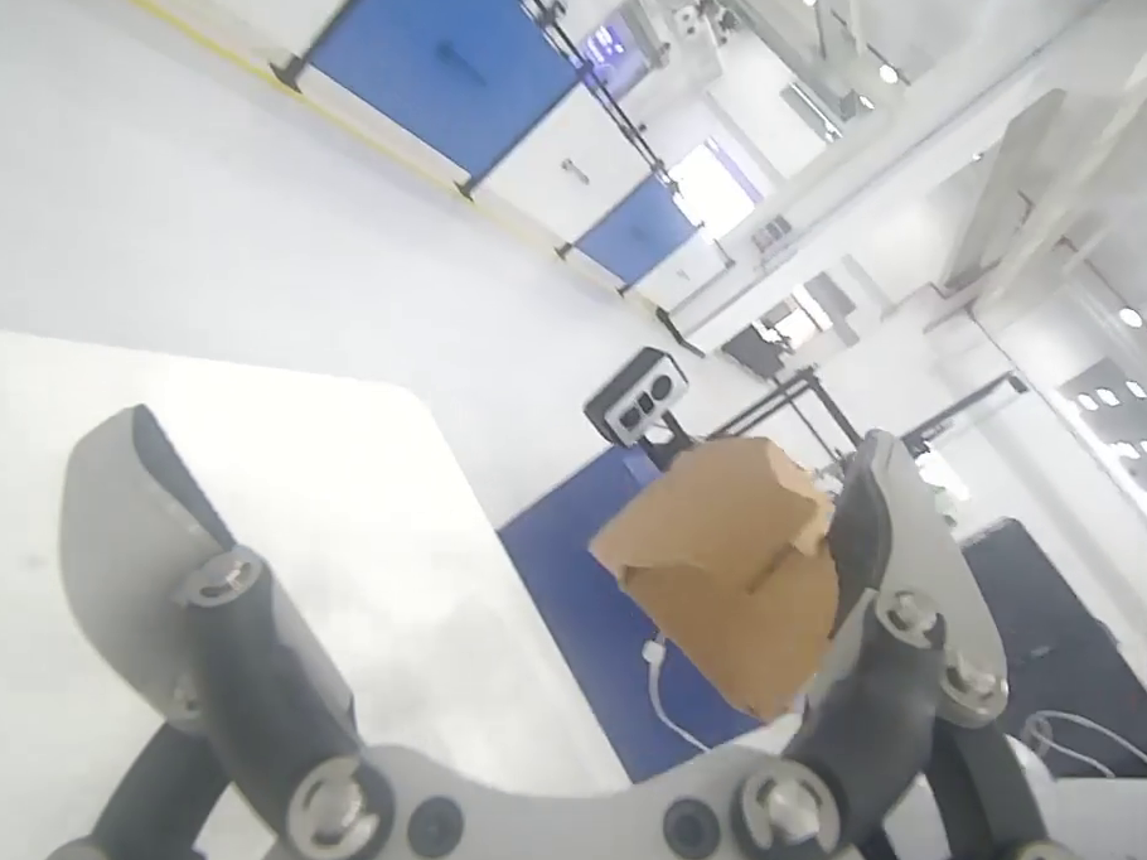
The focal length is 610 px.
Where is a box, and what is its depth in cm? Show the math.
Position in the image: (724, 556)
Endpoints: (671, 641), (822, 494)
Span in the image = √((822 - 671)² + (641 - 494)²) = 211 px
True span ≈ 7.9 cm
Depth = focal length · true span / span in the image = 610 · 7.9 / 211 = 22.8 cm
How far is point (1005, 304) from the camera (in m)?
6.439
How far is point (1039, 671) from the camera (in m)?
3.380
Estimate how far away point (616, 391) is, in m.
0.405
